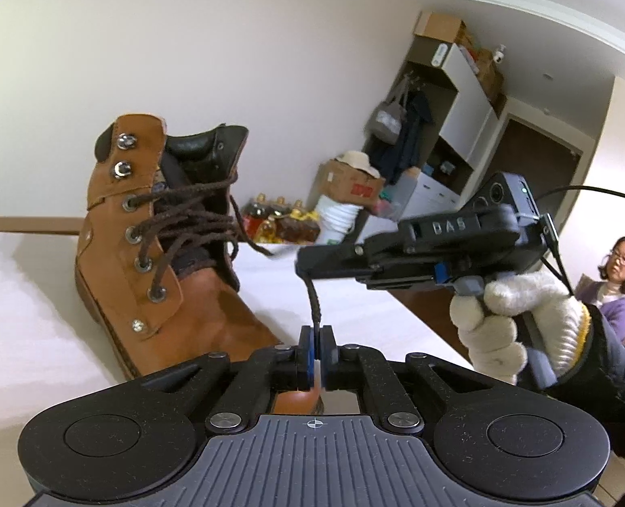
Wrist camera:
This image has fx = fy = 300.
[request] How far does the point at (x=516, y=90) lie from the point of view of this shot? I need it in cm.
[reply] around 232.3 cm
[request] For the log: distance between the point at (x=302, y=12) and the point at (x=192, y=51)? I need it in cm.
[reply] around 68.1 cm
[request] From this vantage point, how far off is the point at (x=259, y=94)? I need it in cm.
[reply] around 154.2 cm
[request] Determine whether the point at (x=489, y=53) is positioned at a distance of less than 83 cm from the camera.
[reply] no
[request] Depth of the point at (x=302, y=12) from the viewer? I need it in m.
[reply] around 1.337 m
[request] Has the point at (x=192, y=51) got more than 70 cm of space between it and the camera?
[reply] yes
